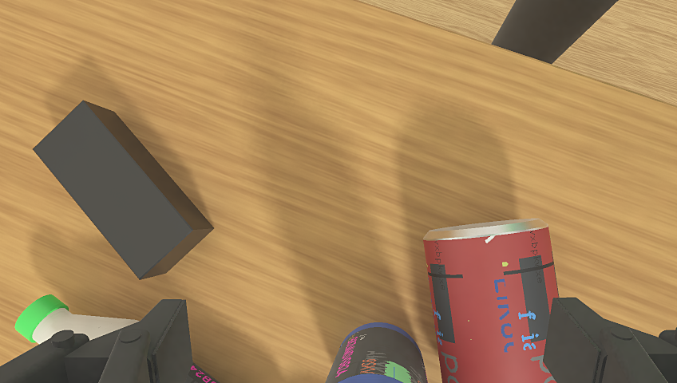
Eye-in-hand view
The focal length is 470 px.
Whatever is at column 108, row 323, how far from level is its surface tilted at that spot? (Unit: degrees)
~80 deg
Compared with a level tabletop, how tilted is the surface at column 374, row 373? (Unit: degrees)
~89 deg
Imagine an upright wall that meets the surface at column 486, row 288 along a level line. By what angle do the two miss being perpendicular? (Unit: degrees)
~15 deg
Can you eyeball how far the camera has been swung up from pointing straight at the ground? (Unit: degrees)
~7 deg
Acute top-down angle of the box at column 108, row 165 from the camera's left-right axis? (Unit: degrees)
~48 deg
